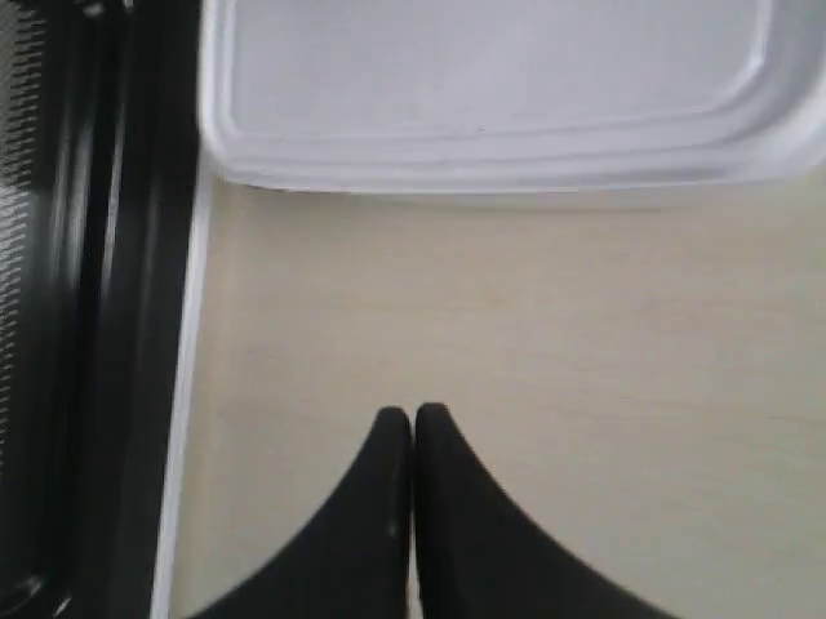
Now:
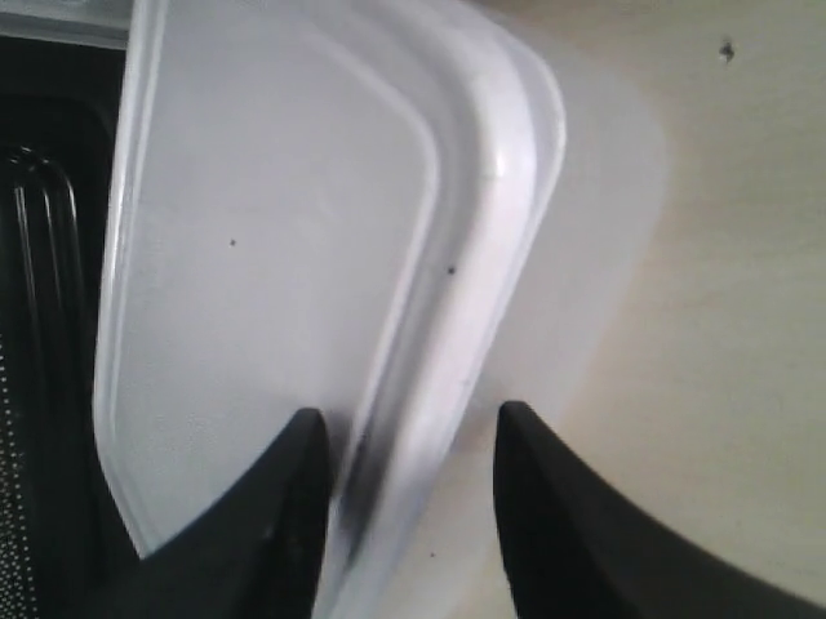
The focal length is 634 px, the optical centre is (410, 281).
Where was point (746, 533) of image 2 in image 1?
[746, 296]
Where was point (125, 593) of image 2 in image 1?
on the gripper
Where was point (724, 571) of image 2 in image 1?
on the gripper
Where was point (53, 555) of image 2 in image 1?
[31, 380]
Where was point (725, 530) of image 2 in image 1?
[731, 297]
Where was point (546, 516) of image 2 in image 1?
on the gripper
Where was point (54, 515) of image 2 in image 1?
[43, 339]
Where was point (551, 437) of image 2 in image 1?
on the gripper
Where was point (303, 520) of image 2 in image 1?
on the gripper
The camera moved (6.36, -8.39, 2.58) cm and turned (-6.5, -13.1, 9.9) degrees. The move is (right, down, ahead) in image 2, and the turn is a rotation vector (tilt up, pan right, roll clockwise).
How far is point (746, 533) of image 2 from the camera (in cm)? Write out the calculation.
Match in image 1: (746, 296)
Lens distortion: small
With the camera's turn undone = (746, 296) rotated by (6.5, 13.1, -9.9) degrees = (956, 137)
Shift in y = 137 - 533 = -396 px
Pixels from centre = 137 - 281 = -144 px
Depth = (focal length · move down - pixels from centre · move ahead) / shift = (634 · (-8.39) - (-144) · 2.58) / (-396) = (-5319.26 - (-371.52)) / (-396) = -4947.74 / (-396) = 12.5 cm
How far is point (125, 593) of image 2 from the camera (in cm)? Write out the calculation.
Match in image 1: it moves with the camera, so can't triangulate
Depth by eye ≈ 6.2 cm
